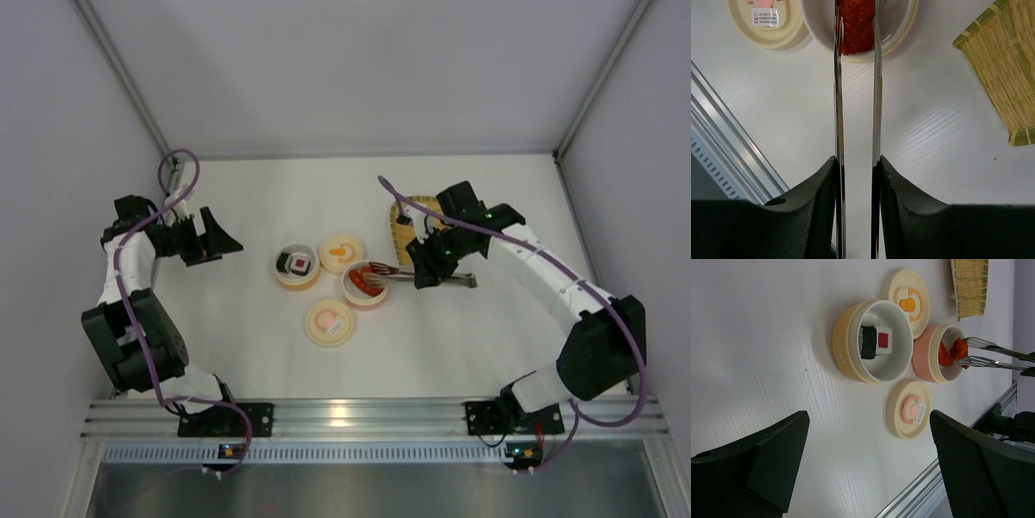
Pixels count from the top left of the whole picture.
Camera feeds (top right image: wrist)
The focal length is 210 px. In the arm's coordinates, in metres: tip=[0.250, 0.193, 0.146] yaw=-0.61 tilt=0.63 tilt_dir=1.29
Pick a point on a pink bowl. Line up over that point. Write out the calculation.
Pink bowl: at (906, 29)
Going straight down, the gripper lands at: (882, 118)
Error right in the picture ~ 0.026 m
Error up in the picture ~ 0.097 m
Picture right, in the arm's axes = (cos(yaw), sin(yaw)) = (cos(-0.61), sin(-0.61)) = (0.820, -0.573)
Picture up, in the arm's axes = (-sin(yaw), cos(yaw)) = (0.573, 0.820)
Move = error right * picture right + error up * picture up = 0.026 * (0.820, -0.573) + 0.097 * (0.573, 0.820) = (0.077, 0.065) m
New position = tip + move = (0.250, 0.193) + (0.077, 0.065) = (0.327, 0.258) m
Distance to move = sqrt(0.077**2 + 0.065**2) = 0.101 m
Lined up before the move (within 0.02 m)? 0.101 >= 0.02, so no
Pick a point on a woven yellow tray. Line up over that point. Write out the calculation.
Woven yellow tray: at (1003, 70)
Going straight down, the gripper lands at: (882, 118)
Error right in the picture ~ 0.122 m
Error up in the picture ~ 0.062 m
Picture right, in the arm's axes = (cos(yaw), sin(yaw)) = (cos(-0.61), sin(-0.61)) = (0.820, -0.573)
Picture up, in the arm's axes = (-sin(yaw), cos(yaw)) = (0.573, 0.820)
Move = error right * picture right + error up * picture up = 0.122 * (0.820, -0.573) + 0.062 * (0.573, 0.820) = (0.136, -0.019) m
New position = tip + move = (0.250, 0.193) + (0.136, -0.019) = (0.386, 0.174) m
Distance to move = sqrt(0.136**2 + (-0.019)**2) = 0.137 m
Lined up before the move (within 0.02 m)? 0.137 >= 0.02, so no
